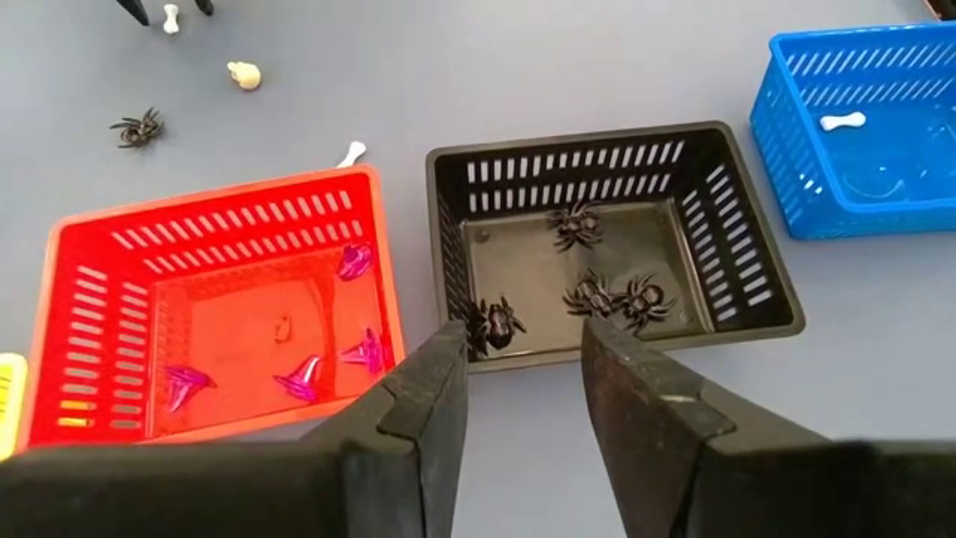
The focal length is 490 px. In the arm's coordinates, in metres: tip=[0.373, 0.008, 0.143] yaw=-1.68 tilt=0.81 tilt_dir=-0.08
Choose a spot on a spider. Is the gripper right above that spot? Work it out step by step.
Spider: pixel (139, 126)
Going straight down, the gripper lands at: (506, 437)
Error right in the image: about -0.233 m
Error up in the image: about 0.189 m
Image right, in the arm's axes = (cos(yaw), sin(yaw)) = (cos(-1.68), sin(-1.68)) = (-0.109, -0.994)
Image up, in the arm's axes = (-sin(yaw), cos(yaw)) = (0.994, -0.109)
Move = error right * image right + error up * image up = -0.233 * (-0.109, -0.994) + 0.189 * (0.994, -0.109) = (0.213, 0.211) m
Goal = tip + move = (0.373, 0.008) + (0.213, 0.211) = (0.586, 0.219) m
Length of the move = sqrt(0.213^2 + 0.211^2) = 0.300 m
Lined up (within 0.02 m)? 0.300 >= 0.02, so no
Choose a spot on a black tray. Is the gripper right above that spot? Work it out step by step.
Black tray: pixel (598, 247)
Going straight down, the gripper lands at: (506, 437)
Error right in the image: about 0.055 m
Error up in the image: about 0.103 m
Image right, in the arm's axes = (cos(yaw), sin(yaw)) = (cos(-1.68), sin(-1.68)) = (-0.109, -0.994)
Image up, in the arm's axes = (-sin(yaw), cos(yaw)) = (0.994, -0.109)
Move = error right * image right + error up * image up = 0.055 * (-0.109, -0.994) + 0.103 * (0.994, -0.109) = (0.096, -0.066) m
Goal = tip + move = (0.373, 0.008) + (0.096, -0.066) = (0.469, -0.058) m
Length of the move = sqrt(0.096^2 + (-0.066)^2) = 0.116 m
Lined up (within 0.02 m)? 0.116 >= 0.02, so no
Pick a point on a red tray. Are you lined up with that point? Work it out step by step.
Red tray: pixel (90, 254)
Going straight down, the gripper lands at: (506, 437)
Error right in the image: about -0.201 m
Error up in the image: about 0.078 m
Image right, in the arm's axes = (cos(yaw), sin(yaw)) = (cos(-1.68), sin(-1.68)) = (-0.109, -0.994)
Image up, in the arm's axes = (-sin(yaw), cos(yaw)) = (0.994, -0.109)
Move = error right * image right + error up * image up = -0.201 * (-0.109, -0.994) + 0.078 * (0.994, -0.109) = (0.099, 0.191) m
Goal = tip + move = (0.373, 0.008) + (0.099, 0.191) = (0.472, 0.199) m
Length of the move = sqrt(0.099^2 + 0.191^2) = 0.215 m
Lined up (within 0.02 m)? 0.215 >= 0.02, so no
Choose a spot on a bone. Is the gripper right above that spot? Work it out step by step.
Bone: pixel (351, 154)
Going straight down, the gripper lands at: (506, 437)
Error right in the image: about -0.092 m
Error up in the image: about 0.165 m
Image right, in the arm's axes = (cos(yaw), sin(yaw)) = (cos(-1.68), sin(-1.68)) = (-0.109, -0.994)
Image up, in the arm's axes = (-sin(yaw), cos(yaw)) = (0.994, -0.109)
Move = error right * image right + error up * image up = -0.092 * (-0.109, -0.994) + 0.165 * (0.994, -0.109) = (0.174, 0.073) m
Goal = tip + move = (0.373, 0.008) + (0.174, 0.073) = (0.547, 0.081) m
Length of the move = sqrt(0.174^2 + 0.073^2) = 0.189 m
Lined up (within 0.02 m)? 0.189 >= 0.02, so no
